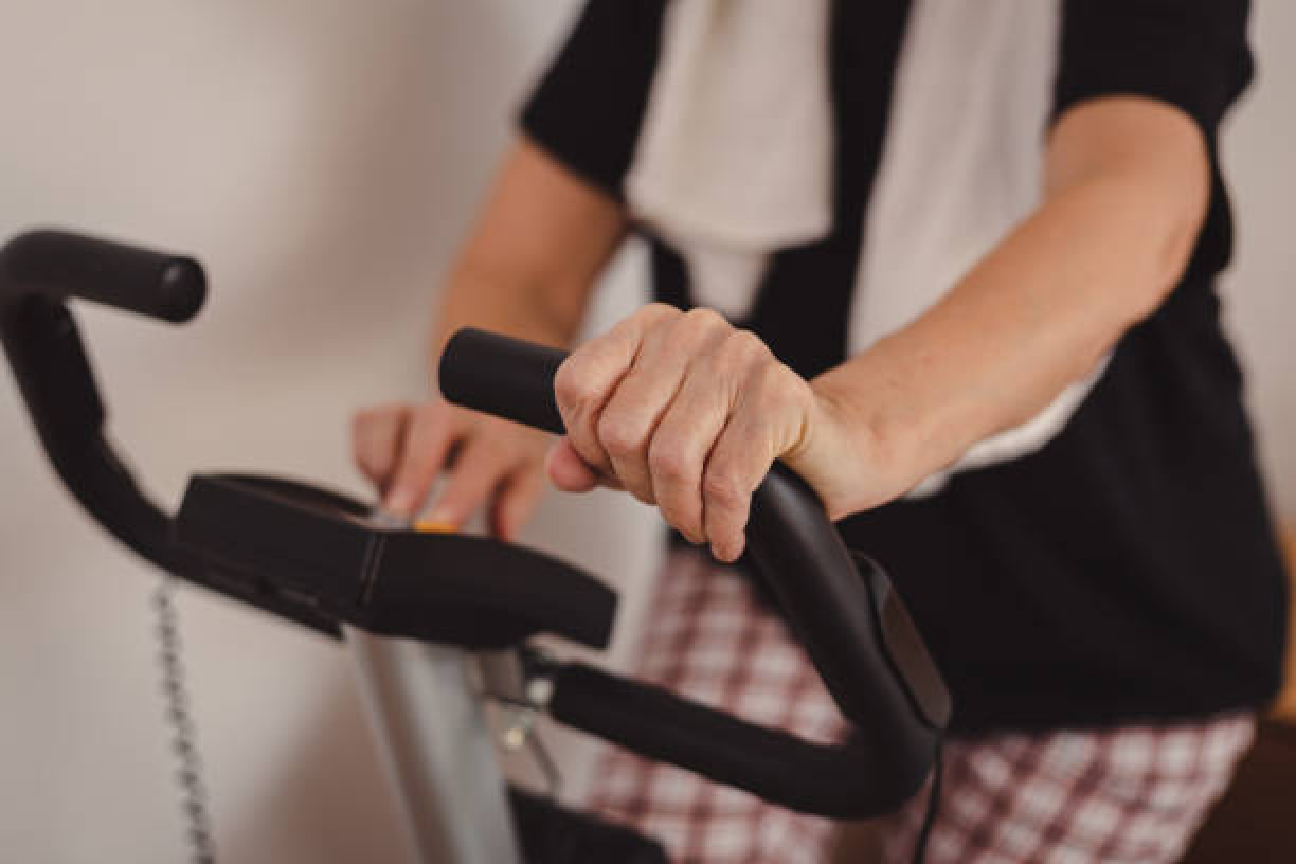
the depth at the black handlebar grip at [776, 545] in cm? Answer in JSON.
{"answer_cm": 73.4}
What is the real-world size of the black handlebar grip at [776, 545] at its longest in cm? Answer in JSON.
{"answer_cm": 29.0}
